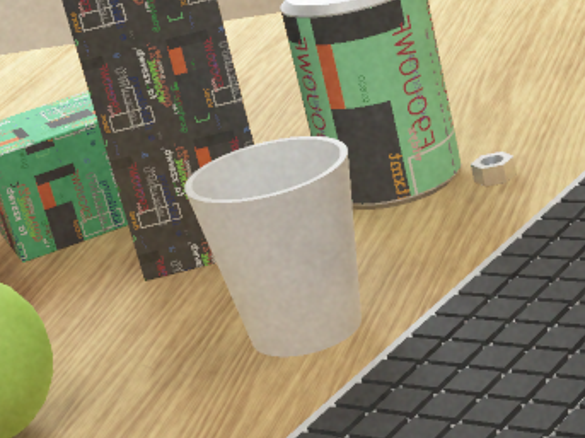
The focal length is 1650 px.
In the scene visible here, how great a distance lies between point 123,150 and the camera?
0.81m

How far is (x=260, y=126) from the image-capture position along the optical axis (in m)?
1.03

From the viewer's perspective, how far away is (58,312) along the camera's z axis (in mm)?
825

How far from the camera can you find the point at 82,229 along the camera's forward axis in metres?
0.91

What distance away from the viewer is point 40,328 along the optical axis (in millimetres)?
693
